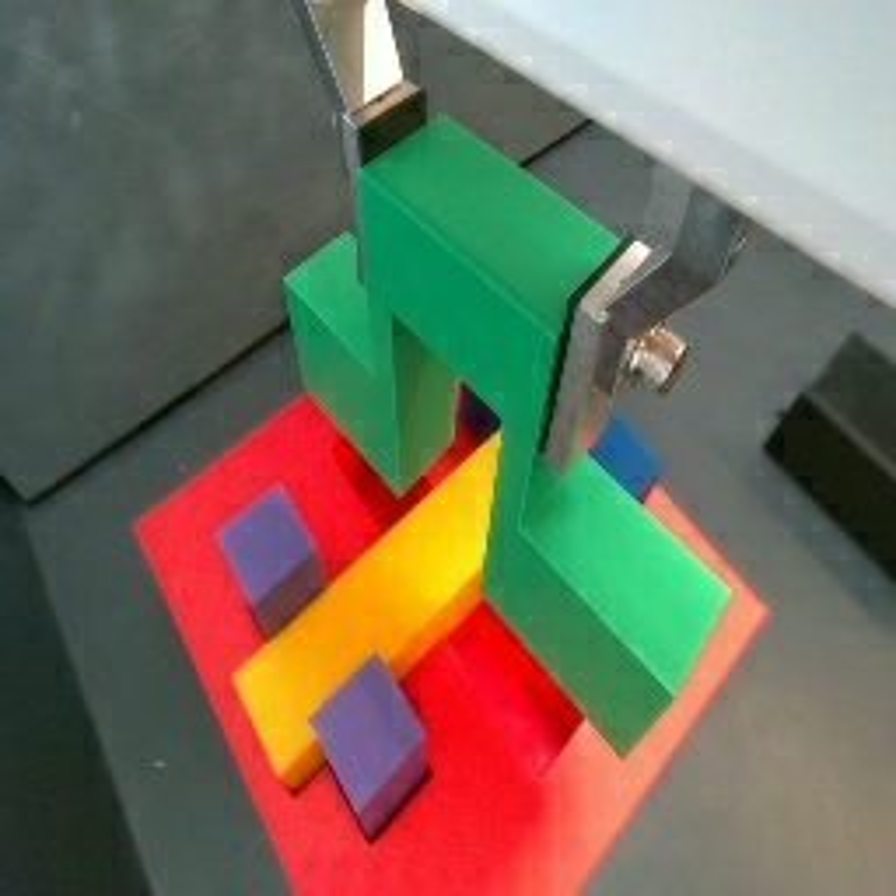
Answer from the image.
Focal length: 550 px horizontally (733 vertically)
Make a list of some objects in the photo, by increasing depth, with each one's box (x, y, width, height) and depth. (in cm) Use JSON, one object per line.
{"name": "purple block", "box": [312, 654, 115, 182], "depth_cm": 19.0}
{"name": "purple block", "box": [217, 486, 109, 151], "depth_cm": 21.6}
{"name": "red board", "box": [136, 399, 630, 497], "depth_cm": 23.3}
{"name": "yellow block", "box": [234, 438, 263, 350], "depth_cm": 23.9}
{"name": "blue block", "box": [588, 413, 77, 87], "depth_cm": 24.4}
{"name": "blue block", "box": [458, 385, 42, 56], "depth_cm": 29.6}
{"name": "black block", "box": [766, 336, 130, 242], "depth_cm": 33.2}

